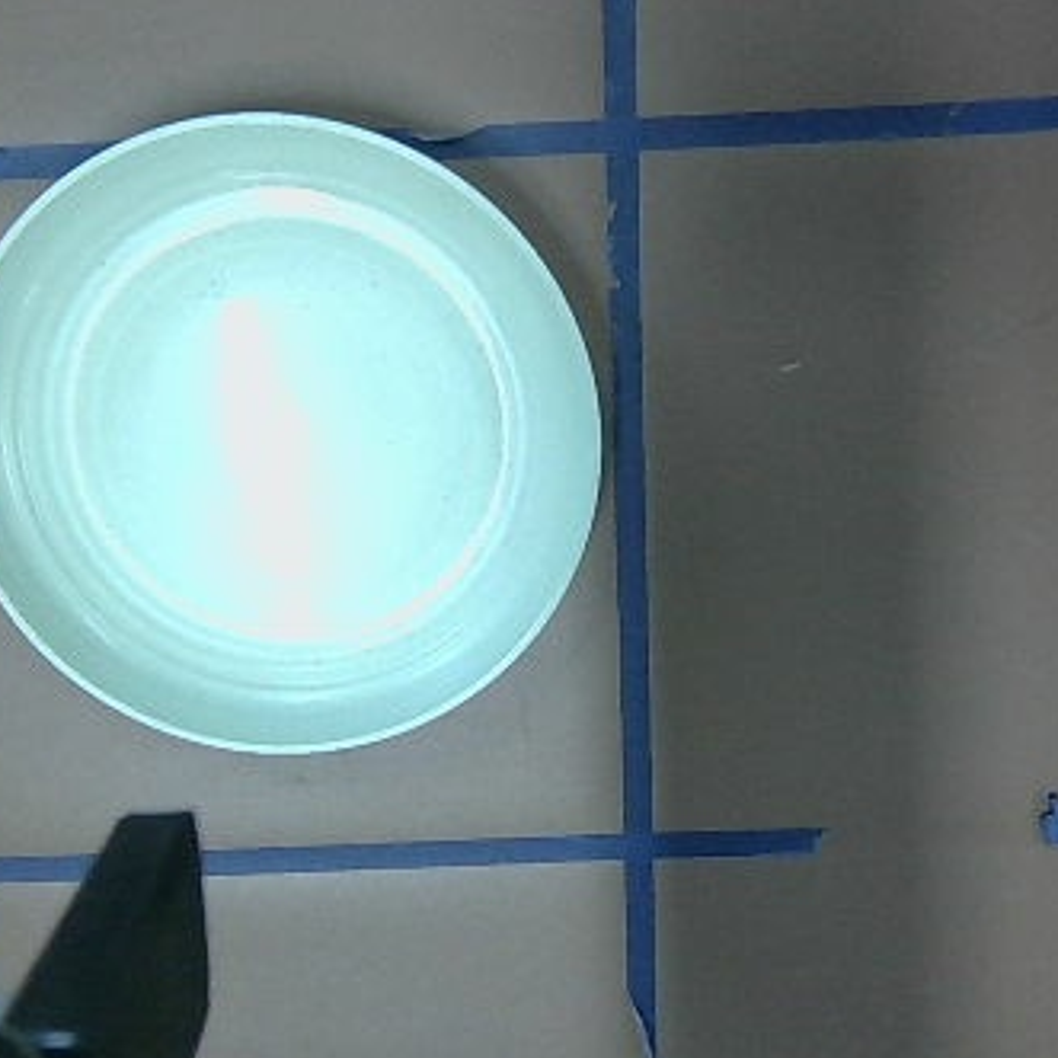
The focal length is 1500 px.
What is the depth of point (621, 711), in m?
0.499
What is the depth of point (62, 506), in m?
0.469
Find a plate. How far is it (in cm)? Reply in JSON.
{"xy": [276, 407], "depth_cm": 46.5}
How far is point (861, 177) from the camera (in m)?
0.452
